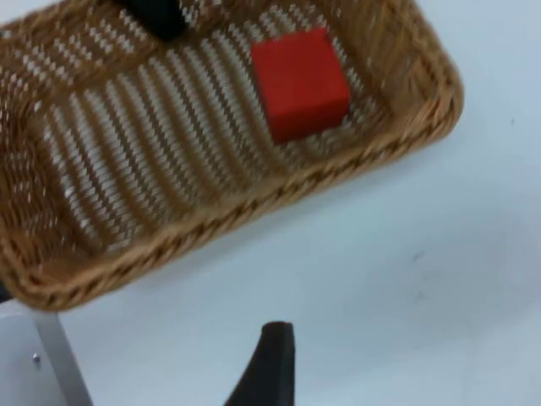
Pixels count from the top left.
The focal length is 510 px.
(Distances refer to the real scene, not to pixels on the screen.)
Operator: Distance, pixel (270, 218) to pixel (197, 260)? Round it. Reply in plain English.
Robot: I'd say 3 inches.
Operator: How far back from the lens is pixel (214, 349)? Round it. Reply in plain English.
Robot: Approximately 18 inches.
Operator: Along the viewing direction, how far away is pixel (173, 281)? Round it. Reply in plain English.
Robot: It's 18 inches away.
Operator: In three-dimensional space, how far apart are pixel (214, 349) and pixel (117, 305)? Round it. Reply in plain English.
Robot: Roughly 4 inches.
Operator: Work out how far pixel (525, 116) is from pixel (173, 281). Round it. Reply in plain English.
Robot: The distance is about 15 inches.
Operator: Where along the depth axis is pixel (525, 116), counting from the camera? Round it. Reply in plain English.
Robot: Close to 21 inches.
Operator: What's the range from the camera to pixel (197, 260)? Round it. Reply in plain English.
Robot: Roughly 19 inches.
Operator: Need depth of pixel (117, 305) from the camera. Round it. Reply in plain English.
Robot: It's 18 inches away.
